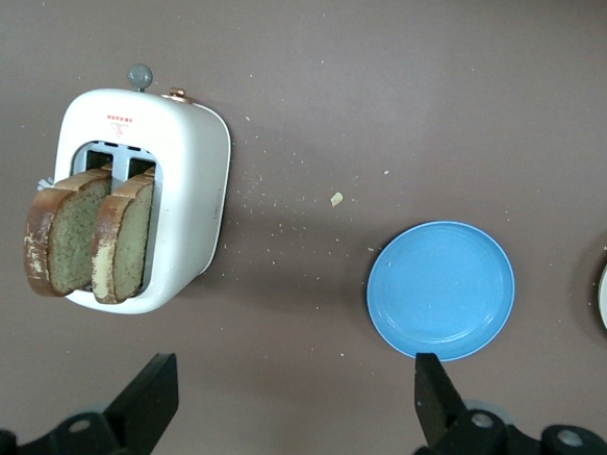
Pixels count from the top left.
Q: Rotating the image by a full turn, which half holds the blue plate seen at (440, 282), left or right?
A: right
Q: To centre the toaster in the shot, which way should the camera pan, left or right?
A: left
